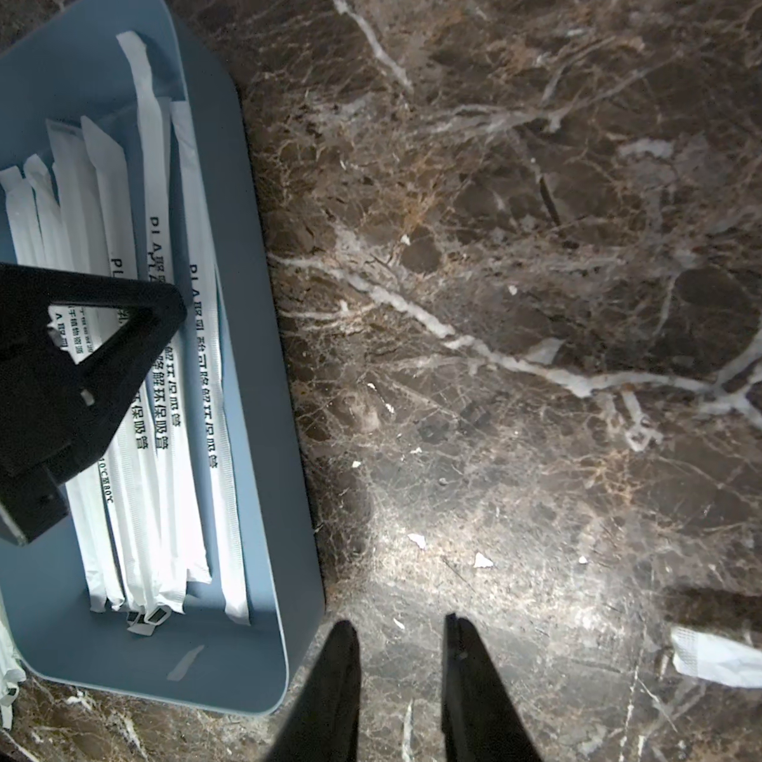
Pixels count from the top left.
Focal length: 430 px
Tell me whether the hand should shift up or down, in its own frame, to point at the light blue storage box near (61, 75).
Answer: Up
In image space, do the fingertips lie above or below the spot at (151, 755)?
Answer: Above
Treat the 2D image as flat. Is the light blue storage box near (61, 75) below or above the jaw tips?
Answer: Above
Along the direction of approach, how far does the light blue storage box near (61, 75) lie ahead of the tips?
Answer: 0.162 meters
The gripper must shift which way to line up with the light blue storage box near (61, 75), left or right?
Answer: Left
